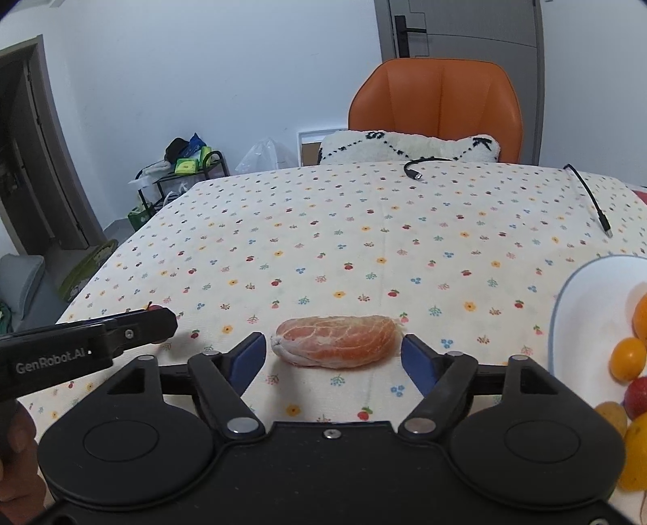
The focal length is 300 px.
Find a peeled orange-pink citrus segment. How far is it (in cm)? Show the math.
Pixel: (335, 341)
Edge pixels: (335, 316), (336, 369)
Span in the image = sqrt((336 - 335)^2 + (369 - 316)^2) = 53 px
Physical span ≈ 2.9 cm
Distance = focal length * physical span / span in the image = 300 * 2.9 / 53 = 16.4 cm
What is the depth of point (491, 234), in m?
0.237
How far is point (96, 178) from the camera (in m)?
1.890
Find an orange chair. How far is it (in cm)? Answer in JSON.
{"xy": [435, 105], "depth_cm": 70.0}
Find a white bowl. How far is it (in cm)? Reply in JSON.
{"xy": [582, 306], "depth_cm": 12.7}
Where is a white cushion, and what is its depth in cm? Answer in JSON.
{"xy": [409, 145], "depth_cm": 68.3}
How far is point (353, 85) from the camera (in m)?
1.342
